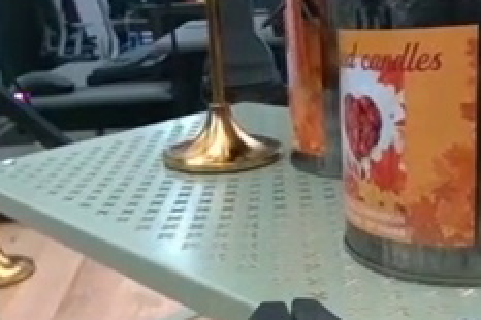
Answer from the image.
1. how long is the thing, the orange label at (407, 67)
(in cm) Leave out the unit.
5.8
